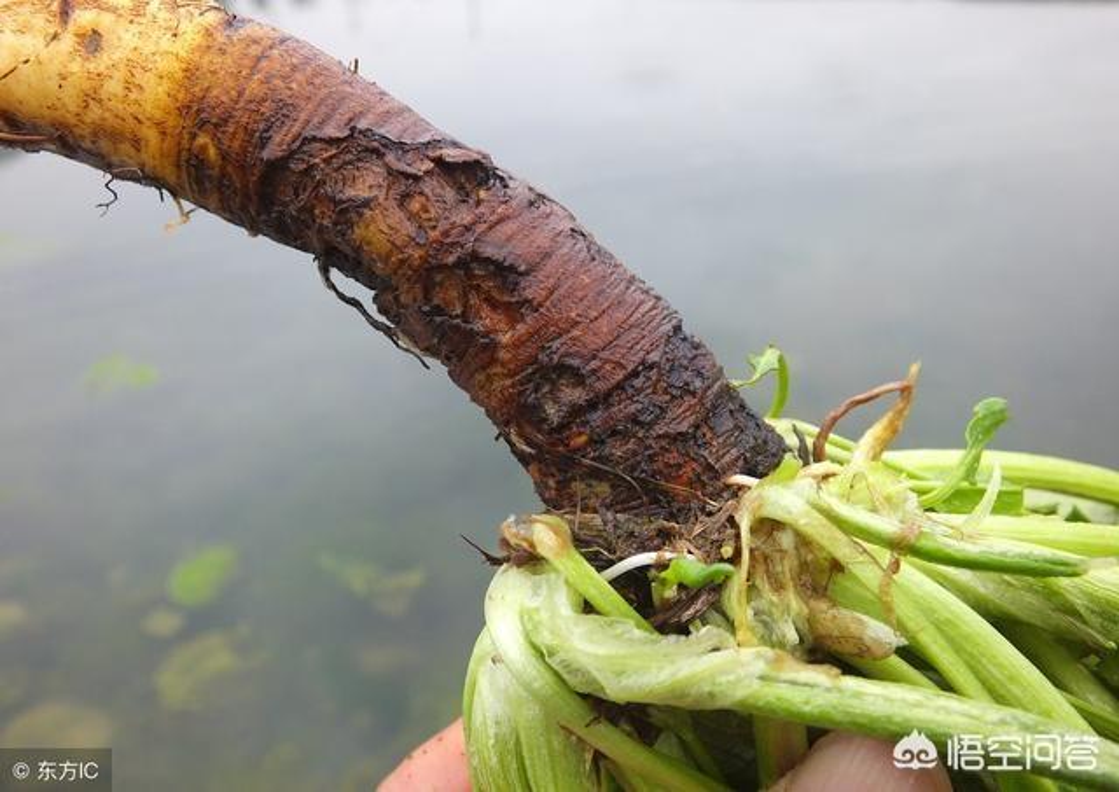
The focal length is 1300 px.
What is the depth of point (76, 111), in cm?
17.4
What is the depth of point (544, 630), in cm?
15.1
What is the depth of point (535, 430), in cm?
17.0
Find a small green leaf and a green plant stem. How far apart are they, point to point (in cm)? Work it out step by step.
Small green leaf: pixel (973, 450), depth ≈ 15.5 cm
Green plant stem: pixel (927, 614), depth ≈ 15.0 cm
Difference in the image plane ≈ 2.0 cm
Depth difference = 15.5 - 15.0 = 0.5 cm
Distance = √(difference in the image plane² + depth difference²) = √(2.0² + 0.5²) = 2.1 cm
